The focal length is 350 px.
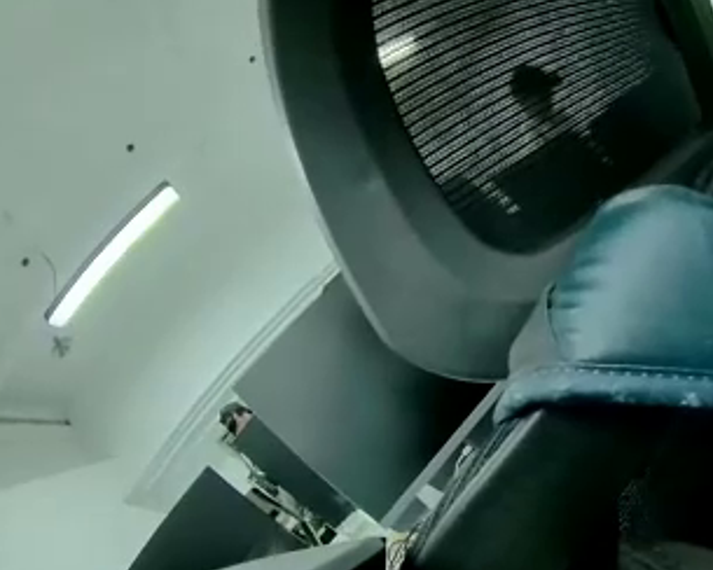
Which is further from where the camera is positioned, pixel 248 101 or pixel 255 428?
pixel 248 101

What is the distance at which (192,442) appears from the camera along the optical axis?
10.226 ft

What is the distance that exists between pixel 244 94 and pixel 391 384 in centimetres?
297.4

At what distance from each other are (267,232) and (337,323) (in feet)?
9.772

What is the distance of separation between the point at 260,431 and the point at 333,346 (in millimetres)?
467

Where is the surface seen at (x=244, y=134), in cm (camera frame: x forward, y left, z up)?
(303.1, 93.5, 120.6)

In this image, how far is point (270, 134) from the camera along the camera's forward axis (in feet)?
10.491

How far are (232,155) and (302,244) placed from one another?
937 millimetres

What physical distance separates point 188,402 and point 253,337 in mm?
782

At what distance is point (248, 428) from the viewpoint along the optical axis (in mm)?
860

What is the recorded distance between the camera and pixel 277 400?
513mm

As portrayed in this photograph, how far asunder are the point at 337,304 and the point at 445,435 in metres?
0.247

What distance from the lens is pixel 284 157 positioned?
11.139 feet

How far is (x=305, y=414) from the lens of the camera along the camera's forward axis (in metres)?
0.499

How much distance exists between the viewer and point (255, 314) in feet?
10.590

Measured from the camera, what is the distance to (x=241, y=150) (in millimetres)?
3109

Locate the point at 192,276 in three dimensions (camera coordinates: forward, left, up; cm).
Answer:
(318.6, 138.1, 10.3)

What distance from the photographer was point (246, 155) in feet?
10.363

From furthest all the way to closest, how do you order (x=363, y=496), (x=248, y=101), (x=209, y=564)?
(x=248, y=101) → (x=209, y=564) → (x=363, y=496)

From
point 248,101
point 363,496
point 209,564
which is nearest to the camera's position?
point 363,496

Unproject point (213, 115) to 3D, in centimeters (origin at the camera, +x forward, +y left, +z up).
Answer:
(276.8, 110.1, 125.7)

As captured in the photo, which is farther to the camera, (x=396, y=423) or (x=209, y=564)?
(x=209, y=564)

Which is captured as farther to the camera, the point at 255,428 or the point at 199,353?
the point at 199,353
